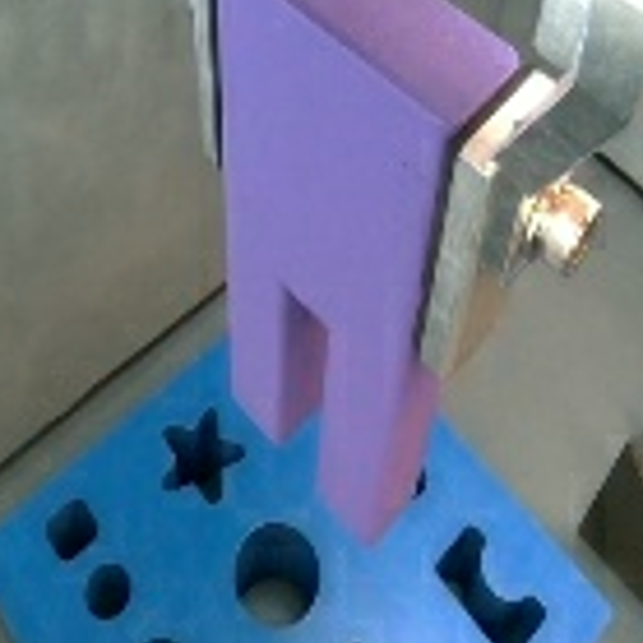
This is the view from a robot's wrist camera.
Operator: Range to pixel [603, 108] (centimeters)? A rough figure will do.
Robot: 10 cm
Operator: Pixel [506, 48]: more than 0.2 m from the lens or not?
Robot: Nope
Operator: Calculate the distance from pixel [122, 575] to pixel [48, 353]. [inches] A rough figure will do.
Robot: 5 in
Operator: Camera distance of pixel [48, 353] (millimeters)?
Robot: 430 mm
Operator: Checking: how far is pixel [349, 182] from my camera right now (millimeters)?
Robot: 130 mm
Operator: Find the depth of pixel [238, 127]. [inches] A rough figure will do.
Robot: 6 in
